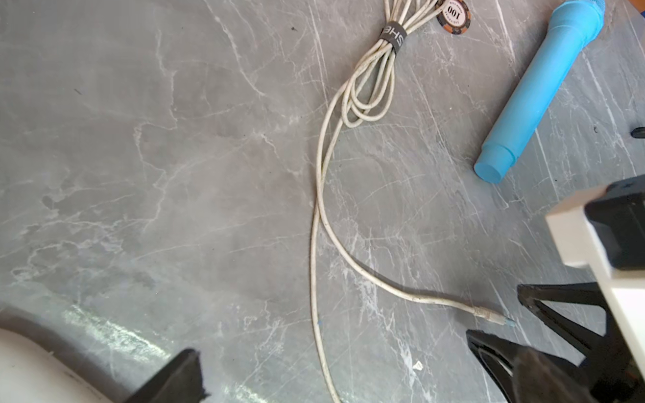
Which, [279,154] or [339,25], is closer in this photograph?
[279,154]

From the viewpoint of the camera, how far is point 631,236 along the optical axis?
0.405ft

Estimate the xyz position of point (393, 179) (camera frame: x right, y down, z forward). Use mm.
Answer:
(57, -17, 258)

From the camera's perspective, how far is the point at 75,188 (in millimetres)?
206

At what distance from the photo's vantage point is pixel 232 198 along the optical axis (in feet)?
0.742

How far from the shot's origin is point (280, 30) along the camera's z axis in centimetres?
24.9

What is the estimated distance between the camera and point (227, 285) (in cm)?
22.0

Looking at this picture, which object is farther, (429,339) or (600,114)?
(600,114)

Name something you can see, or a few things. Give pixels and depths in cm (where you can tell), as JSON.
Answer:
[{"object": "off-white charging cable", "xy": [317, 206]}, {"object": "electric toothbrush", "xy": [21, 379], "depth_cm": 17.5}]

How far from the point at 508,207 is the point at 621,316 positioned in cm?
16.3

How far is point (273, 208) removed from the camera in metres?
0.232

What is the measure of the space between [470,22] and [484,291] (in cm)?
24.0

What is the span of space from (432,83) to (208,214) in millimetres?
209

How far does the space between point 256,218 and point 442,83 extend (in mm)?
196

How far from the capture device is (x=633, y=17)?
382mm

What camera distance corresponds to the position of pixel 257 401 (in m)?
0.216

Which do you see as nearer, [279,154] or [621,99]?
[279,154]

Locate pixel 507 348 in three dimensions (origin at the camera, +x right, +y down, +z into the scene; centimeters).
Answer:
(11.0, 8.1, 18.9)
